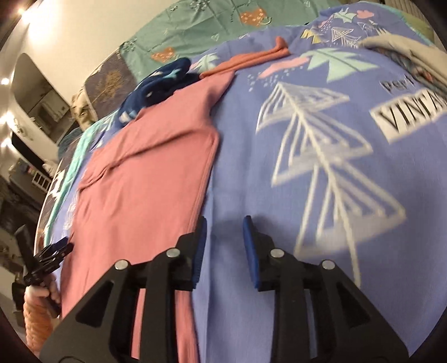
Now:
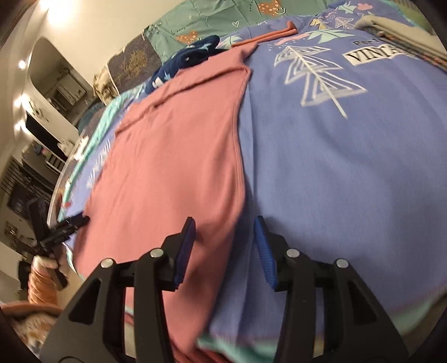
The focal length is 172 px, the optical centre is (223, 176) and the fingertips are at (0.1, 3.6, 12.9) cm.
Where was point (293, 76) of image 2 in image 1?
[287, 170]
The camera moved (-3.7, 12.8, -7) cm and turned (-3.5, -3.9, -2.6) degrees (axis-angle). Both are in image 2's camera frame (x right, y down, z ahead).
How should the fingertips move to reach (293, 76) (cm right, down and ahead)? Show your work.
Same point in image 1: (287, 170)
Lens distortion: too large to triangulate
Depth ≈ 19.3 cm
Right of the camera ≈ 9.6 cm
Down from the camera ≈ -13.7 cm
From the fingertips = (right, down, depth) − fingertips = (9.6, -13.7, 19.3) − (0.1, 3.6, 12.9) = (9.5, -17.3, 6.4) cm
If I closed now, would that point be between the fingertips? no
